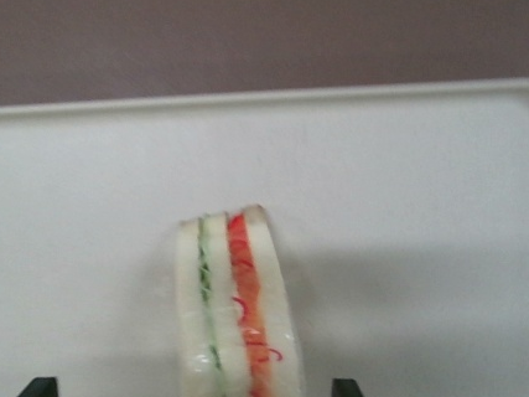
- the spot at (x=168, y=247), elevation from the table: 0.0cm.
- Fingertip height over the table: 10.7cm.
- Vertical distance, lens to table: 26.4cm.
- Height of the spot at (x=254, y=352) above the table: 6.4cm.
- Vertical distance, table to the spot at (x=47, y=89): 0.0cm.
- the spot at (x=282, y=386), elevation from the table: 7.5cm.
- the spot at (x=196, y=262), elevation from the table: 2.2cm.
